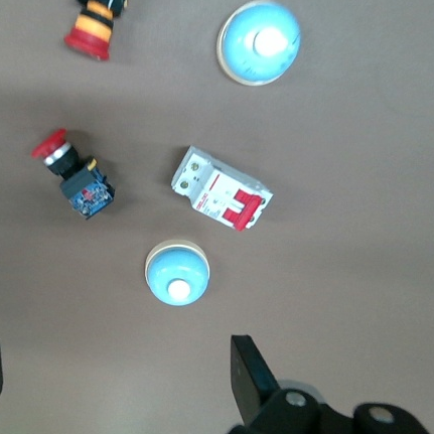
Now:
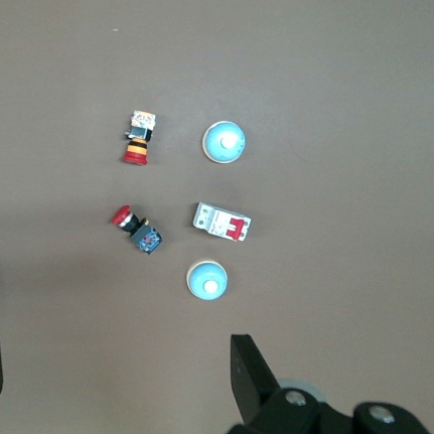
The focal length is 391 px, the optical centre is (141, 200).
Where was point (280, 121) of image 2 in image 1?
[372, 23]
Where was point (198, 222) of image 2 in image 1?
[180, 182]
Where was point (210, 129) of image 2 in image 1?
[240, 13]
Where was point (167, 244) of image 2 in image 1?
[123, 205]
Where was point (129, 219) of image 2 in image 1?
[62, 153]
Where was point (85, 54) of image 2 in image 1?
out of view
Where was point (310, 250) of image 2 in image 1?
[353, 257]
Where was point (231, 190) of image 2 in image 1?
[249, 136]
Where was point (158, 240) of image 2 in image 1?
[106, 198]
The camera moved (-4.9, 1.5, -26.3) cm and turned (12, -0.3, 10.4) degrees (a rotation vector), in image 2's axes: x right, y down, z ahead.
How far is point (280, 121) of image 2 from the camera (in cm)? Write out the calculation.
Same point in image 1: (372, 23)
Lens distortion: small
With the camera's turn undone = (372, 23) rotated by (-12, 0.3, -10.4) degrees = (331, 79)
Parallax in x = 331 - 280 = 51 px
Pixels from centre = 331 - 141 = 190 px
Depth = (focal length * move right - pixels from centre * move ahead) / parallax = (391 * (-4.9) - 190 * (-26.3)) / 51 = (-1915.9 - (-4997)) / 51 = 3081.1 / 51 = 60.4 cm
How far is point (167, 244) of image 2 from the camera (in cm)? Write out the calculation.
Same point in image 1: (123, 205)
Lens distortion: small
With the camera's turn undone = (123, 205) rotated by (-12, 0.3, -10.4) degrees = (133, 291)
Parallax in y = 291 - 244 = 47 px
Pixels from centre = 291 - 200 = 91 px
Depth = (focal length * move down - pixels from centre * move ahead) / parallax = (391 * 1.5 - 91 * (-26.3)) / 47 = (586.5 - (-2393.3)) / 47 = 2979.8 / 47 = 63.4 cm
